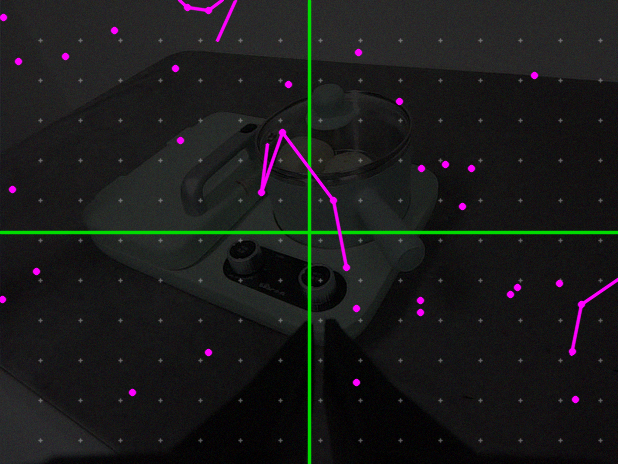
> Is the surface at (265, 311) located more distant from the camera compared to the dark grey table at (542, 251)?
No
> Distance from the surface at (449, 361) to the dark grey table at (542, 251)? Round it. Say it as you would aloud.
Seventeen centimetres
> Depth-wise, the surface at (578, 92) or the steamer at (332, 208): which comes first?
The steamer at (332, 208)
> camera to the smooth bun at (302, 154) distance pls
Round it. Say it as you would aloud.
Forty-four centimetres
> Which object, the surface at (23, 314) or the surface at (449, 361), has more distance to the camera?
The surface at (23, 314)
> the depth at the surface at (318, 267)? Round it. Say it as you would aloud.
Forty centimetres
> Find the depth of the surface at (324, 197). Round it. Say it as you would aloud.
Thirty-nine centimetres
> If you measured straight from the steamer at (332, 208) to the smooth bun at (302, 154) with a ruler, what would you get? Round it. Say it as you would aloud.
Eight centimetres
